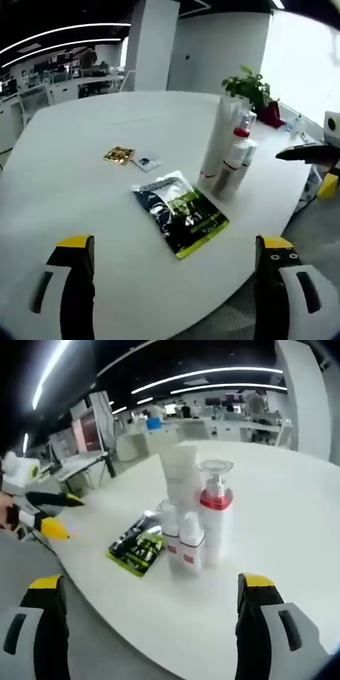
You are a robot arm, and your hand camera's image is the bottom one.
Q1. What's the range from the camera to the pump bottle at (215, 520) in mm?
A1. about 182 millimeters

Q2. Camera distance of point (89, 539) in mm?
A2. about 346 millimeters

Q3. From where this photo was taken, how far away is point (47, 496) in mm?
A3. about 233 millimeters

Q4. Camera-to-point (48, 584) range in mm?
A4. about 67 millimeters

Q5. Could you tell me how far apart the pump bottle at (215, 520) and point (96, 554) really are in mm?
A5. about 267 millimeters

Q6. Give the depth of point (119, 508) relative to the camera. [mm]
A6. about 447 millimeters

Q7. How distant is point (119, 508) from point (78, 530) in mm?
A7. about 147 millimeters

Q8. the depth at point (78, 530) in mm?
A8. about 387 millimeters

